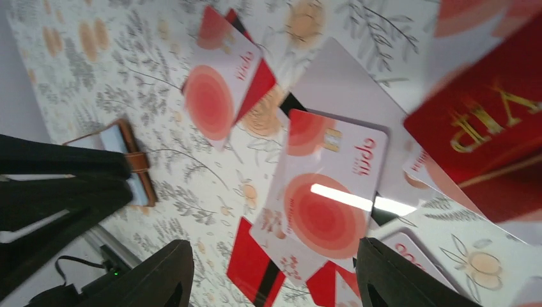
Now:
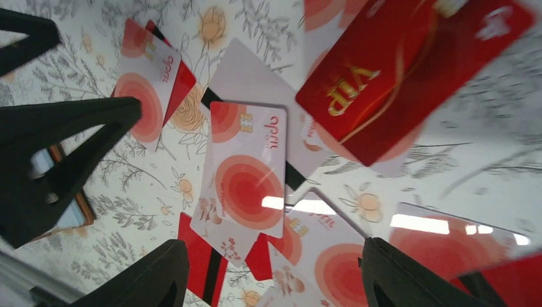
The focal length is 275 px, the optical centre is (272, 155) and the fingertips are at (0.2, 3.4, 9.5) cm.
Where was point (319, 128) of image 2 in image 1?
[431, 162]
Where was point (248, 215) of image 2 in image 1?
[317, 238]
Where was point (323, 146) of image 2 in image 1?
[431, 184]
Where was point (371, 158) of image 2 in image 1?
[504, 214]
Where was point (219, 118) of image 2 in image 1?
[299, 129]
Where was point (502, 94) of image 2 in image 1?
out of view
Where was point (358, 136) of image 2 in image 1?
[491, 183]
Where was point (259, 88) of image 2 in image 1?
[355, 102]
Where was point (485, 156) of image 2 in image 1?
out of view
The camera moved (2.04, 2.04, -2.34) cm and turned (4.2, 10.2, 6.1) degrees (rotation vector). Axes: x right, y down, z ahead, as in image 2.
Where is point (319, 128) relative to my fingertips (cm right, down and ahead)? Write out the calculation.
Same point in image 1: (431, 162)
Lens distortion: small
Corrected for the turn = (431, 162) rotated by (-4.2, -10.2, -6.1) degrees = (372, 168)
Disparity in x = 372 − 319 = 53 px
Pixels from centre = 372 − 272 = 100 px
Depth = (focal length × move right − pixels from centre × move ahead) / disparity = (275 × 2.04 − 100 × (-2.34)) / 53 = (561 − (-234)) / 53 = 795 / 53 = 15.0 cm
Right of the camera = (x − centre x) × depth / focal length = (319 − 272) × 15.0 / 275 = 2.6 cm
Down from the camera = (y − centre y) × depth / focal length = (128 − 155) × 15.0 / 275 = -1.5 cm
From the fingertips = (right, down, depth) − fingertips = (2.6, -1.5, 15.0) − (0.2, 3.4, 9.5) = (2.4, -4.9, 5.5) cm
Would the fingertips close on that exact spot? no
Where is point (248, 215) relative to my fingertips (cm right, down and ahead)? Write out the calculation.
Same point in image 1: (317, 238)
Lens distortion: small
Corrected for the turn = (317, 238) rotated by (-4.2, -10.2, -6.1) degrees = (278, 256)
Disparity in y = 256 − 215 = 41 px
Pixels from centre = 256 − 155 = 101 px
Depth = (focal length × move down − pixels from centre × move ahead) / disparity = (275 × 2.04 − 101 × (-2.34)) / 41 = (561 − (-236.34)) / 41 = 797.34 / 41 = 19.4 cm
Right of the camera = (x − centre x) × depth / focal length = (248 − 272) × 19.4 / 275 = -1.7 cm
Down from the camera = (y − centre y) × depth / focal length = (215 − 155) × 19.4 / 275 = 4.2 cm
From the fingertips = (right, down, depth) − fingertips = (-1.7, 4.2, 19.4) − (0.2, 3.4, 9.5) = (-1.9, 0.8, 9.9) cm
Would the fingertips close on that exact spot? no
